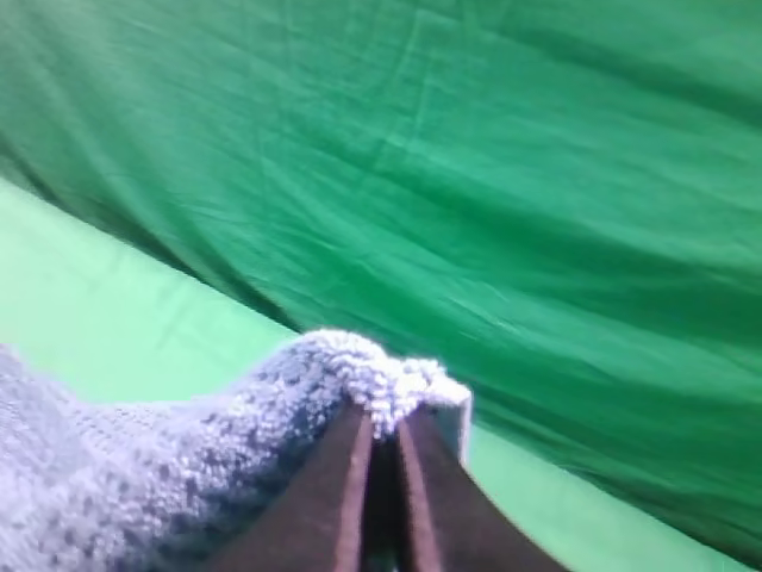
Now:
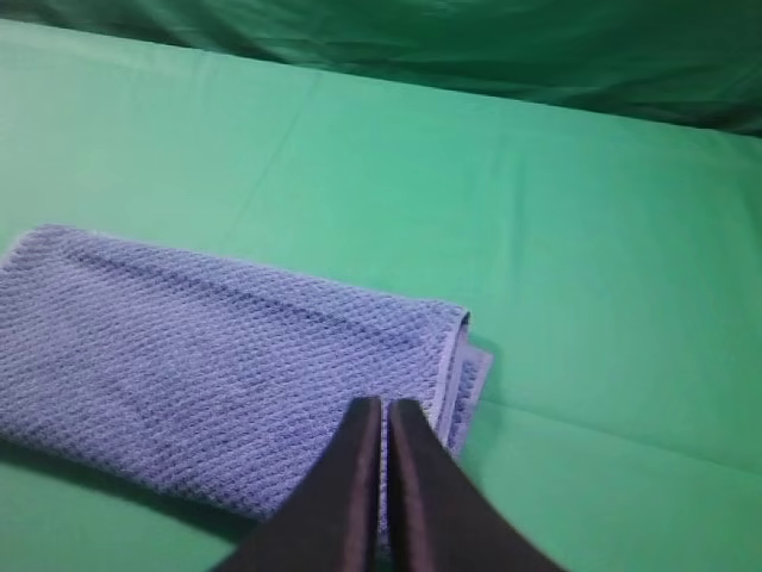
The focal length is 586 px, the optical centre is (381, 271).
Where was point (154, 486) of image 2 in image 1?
out of view
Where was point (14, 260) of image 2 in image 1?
out of view
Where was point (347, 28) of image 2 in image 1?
[361, 305]
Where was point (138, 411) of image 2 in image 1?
out of view
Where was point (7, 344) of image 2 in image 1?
out of view
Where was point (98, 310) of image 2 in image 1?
out of view
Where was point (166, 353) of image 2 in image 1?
out of view
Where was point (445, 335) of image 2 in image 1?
out of view
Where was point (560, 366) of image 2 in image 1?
out of view
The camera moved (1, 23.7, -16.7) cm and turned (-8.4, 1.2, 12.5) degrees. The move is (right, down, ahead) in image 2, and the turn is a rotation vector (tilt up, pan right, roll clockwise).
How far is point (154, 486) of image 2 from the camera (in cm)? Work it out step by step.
In image 1: out of view, so can't triangulate
Estimated depth ≈ 41.9 cm
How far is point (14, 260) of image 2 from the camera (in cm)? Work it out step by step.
In image 1: out of view, so can't triangulate
Estimated depth ≈ 50.2 cm
